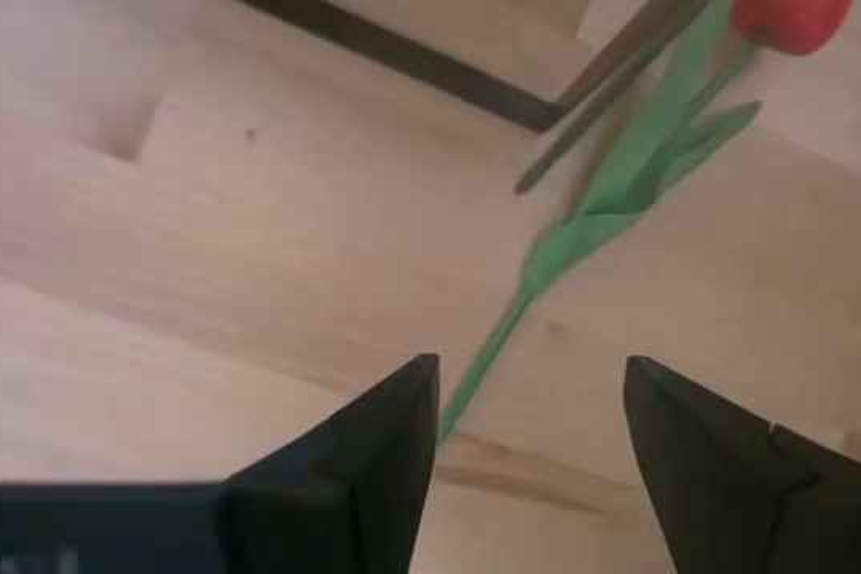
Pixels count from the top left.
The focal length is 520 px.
gap fingertips the green stem seen at (x=520, y=303) ... 7 cm
